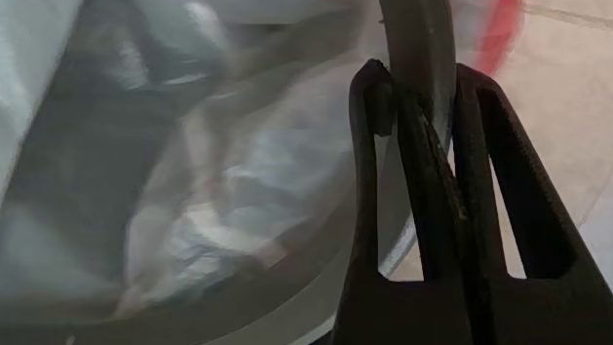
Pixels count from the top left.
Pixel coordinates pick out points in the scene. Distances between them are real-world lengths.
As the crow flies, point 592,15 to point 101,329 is 37cm.
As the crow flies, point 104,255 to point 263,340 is 7cm.
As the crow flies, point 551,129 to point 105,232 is 39cm.
